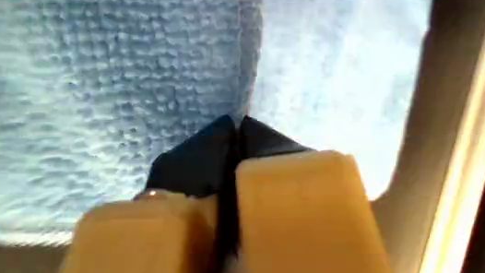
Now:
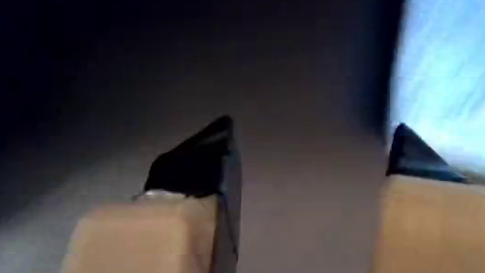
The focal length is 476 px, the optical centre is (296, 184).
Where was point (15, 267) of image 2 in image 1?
out of view
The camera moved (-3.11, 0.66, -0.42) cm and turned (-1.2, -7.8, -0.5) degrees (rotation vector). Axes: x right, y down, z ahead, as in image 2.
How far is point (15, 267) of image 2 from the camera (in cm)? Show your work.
In image 1: out of view, so can't triangulate
Estimated depth: about 15.9 cm
